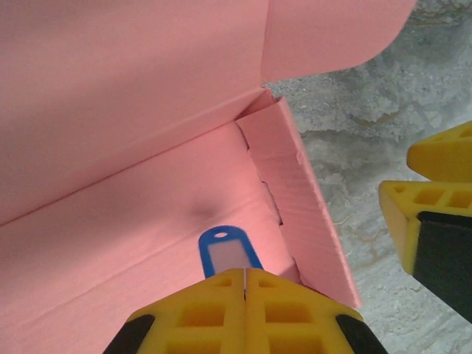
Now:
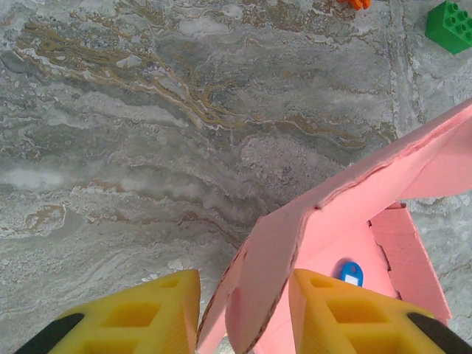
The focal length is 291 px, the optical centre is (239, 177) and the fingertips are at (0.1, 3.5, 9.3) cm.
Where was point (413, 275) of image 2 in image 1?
[307, 231]
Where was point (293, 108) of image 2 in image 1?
out of view
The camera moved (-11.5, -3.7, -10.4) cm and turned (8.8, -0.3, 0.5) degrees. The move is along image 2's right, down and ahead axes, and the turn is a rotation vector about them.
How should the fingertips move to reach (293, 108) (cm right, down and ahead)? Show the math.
Same point in image 1: out of view, so can't triangulate
Estimated depth ≈ 24.2 cm
Right of the camera = (x − centre x) × depth ÷ focal length = (293 − 239) × 24.2 ÷ 291 = 4.5 cm
Down from the camera = (y − centre y) × depth ÷ focal length = (108 − 177) × 24.2 ÷ 291 = -5.7 cm
Offset = (right, down, depth) − fingertips = (4.5, -5.7, 24.2) − (0.1, 3.5, 9.3) = (4.4, -9.2, 14.9) cm
Is that point where the fingertips would close? no
